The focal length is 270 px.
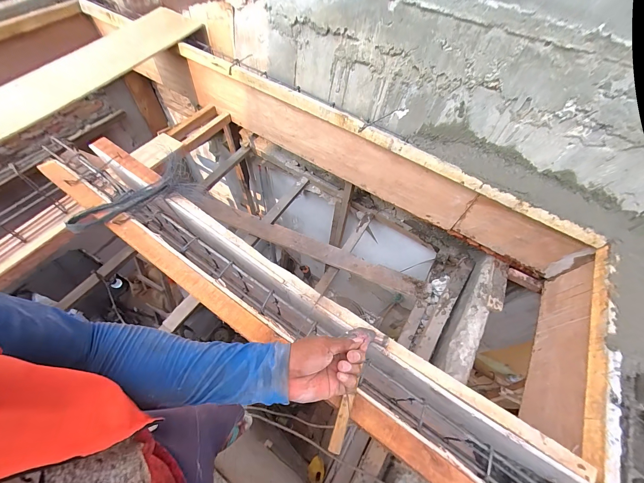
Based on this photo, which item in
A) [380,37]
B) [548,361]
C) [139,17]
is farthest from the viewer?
[139,17]

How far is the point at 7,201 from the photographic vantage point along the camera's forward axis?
1011mm

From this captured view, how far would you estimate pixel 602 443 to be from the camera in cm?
64.4

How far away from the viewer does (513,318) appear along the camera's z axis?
1.62 m

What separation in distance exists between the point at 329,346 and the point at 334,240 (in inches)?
68.04

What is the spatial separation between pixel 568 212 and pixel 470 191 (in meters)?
0.37

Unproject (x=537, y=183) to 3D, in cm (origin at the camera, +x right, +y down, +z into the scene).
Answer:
(87.6, -23.5, 111.2)

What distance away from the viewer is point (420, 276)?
181.0 centimetres

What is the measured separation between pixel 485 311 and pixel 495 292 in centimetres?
9.6

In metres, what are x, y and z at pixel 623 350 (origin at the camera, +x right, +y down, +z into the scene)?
(0.832, 0.301, 0.755)

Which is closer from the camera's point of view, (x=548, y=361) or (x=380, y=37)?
(x=548, y=361)

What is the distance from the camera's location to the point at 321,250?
153.5 centimetres

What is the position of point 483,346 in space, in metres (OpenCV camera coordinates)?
(1.152, 0.746, 1.952)

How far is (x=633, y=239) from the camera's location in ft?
3.16

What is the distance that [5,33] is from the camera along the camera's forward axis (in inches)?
50.46

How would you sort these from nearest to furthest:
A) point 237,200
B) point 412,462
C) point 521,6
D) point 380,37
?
point 412,462, point 521,6, point 380,37, point 237,200

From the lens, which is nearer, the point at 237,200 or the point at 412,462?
the point at 412,462

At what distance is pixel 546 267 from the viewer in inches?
46.71

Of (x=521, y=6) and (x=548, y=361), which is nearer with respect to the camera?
(x=521, y=6)

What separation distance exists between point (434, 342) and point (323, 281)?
627 millimetres

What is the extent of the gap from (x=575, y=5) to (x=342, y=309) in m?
1.06

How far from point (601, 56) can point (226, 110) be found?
156.1 cm

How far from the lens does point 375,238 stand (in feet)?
6.76
